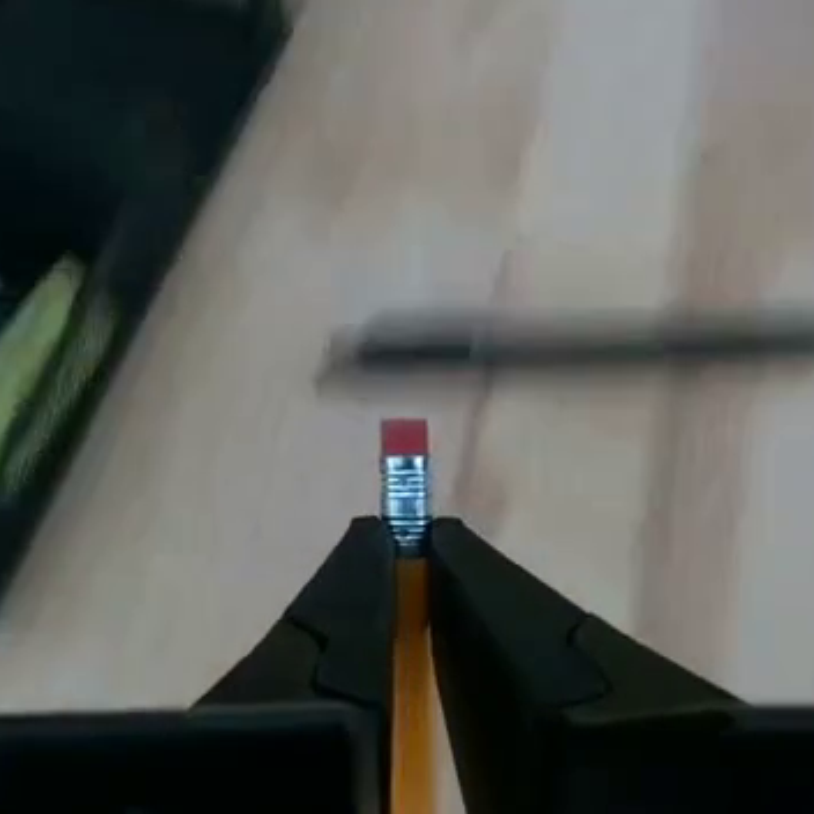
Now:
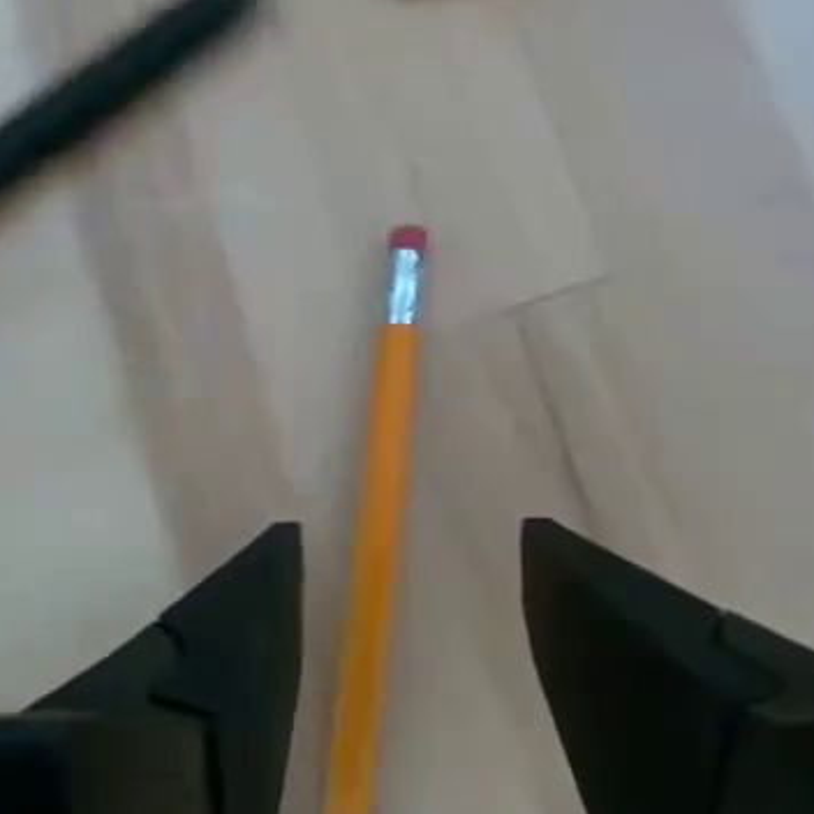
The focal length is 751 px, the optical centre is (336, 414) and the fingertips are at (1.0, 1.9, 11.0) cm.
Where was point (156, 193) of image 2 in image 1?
[720, 419]
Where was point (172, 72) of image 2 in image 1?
[769, 355]
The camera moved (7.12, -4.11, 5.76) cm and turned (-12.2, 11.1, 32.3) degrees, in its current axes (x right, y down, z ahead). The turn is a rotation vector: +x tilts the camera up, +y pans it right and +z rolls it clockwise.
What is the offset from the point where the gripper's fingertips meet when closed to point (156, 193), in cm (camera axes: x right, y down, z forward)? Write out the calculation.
Same point in image 1: (720, 419)
Lens distortion: small
Corrected for the turn = (720, 419) rotated by (12.2, -11.1, -32.3) degrees = (474, 106)
Parallax in x = 474 − 156 = 318 px
Pixels from centre = 474 − 336 = 138 px
Depth = (focal length × move right − pixels from centre × move ahead) ÷ parallax = (751 × 7.12 − 138 × 5.76) ÷ 318 = (5347.12 − 794.88) ÷ 318 = 4552.24 ÷ 318 = 14.3 cm
Right of the camera = (x − centre x) × depth ÷ focal length = (156 − 336) × 14.3 ÷ 751 = -3.4 cm
Down from the camera = (y − centre y) × depth ÷ focal length = (193 − 414) × 14.3 ÷ 751 = -4.2 cm
From the fingertips = (right, down, depth) − fingertips = (-3.4, -4.2, 14.3) − (1.0, 1.9, 11.0) = (-4.4, -6.1, 3.3) cm
Would closing now pinch that exact spot? no
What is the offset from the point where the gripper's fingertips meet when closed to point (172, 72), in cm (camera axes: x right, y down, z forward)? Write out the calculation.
Same point in image 1: (769, 355)
Lens distortion: small
Corrected for the turn = (769, 355) rotated by (12.2, -11.1, -32.3) degrees = (484, 23)
Parallax in x = 484 − 172 = 312 px
Pixels from centre = 484 − 336 = 148 px
Depth = (focal length × move right − pixels from centre × move ahead) ÷ parallax = (751 × 7.12 − 148 × 5.76) ÷ 312 = (5347.12 − 852.48) ÷ 312 = 4494.64 ÷ 312 = 14.4 cm
Right of the camera = (x − centre x) × depth ÷ focal length = (172 − 336) × 14.4 ÷ 751 = -3.1 cm
Down from the camera = (y − centre y) × depth ÷ focal length = (72 − 414) × 14.4 ÷ 751 = -6.6 cm
From the fingertips = (right, down, depth) − fingertips = (-3.1, -6.6, 14.4) − (1.0, 1.9, 11.0) = (-4.1, -8.5, 3.4) cm
Would closing now pinch that exact spot? no
